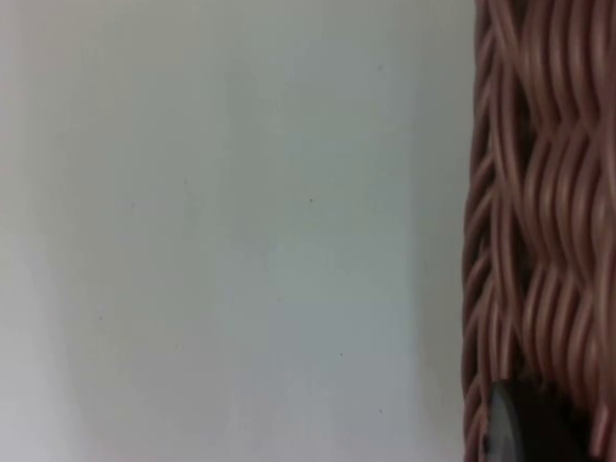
closer to camera: the surface at x=13, y=26 or the surface at x=403, y=281?
The surface at x=13, y=26.
distance from camera to the surface at x=378, y=106? Roughly is fine. Don't use digits.
Twenty-seven centimetres.
Estimate the distance from the camera to the surface at x=264, y=121. Roughly is fine. Don't use digits.
Twenty-five centimetres.
Depth reading at the surface at x=10, y=376? Roughly is fine. Don't use digits.
Twenty-two centimetres.
Estimate the true distance between the surface at x=10, y=376 and the surface at x=264, y=121. Roughly is fine. Don't use digits.
Thirteen centimetres.
camera to the surface at x=259, y=242 distance pls
Roughly is fine. Don't use digits.
Twenty-five centimetres.
How far back from the lens is the surface at x=226, y=135? Roughly is fine. Don't use digits.
Twenty-five centimetres.
Checking: how far is the surface at x=13, y=26 from the surface at x=259, y=242? Roughly is fine. Don't use digits.
Eleven centimetres.
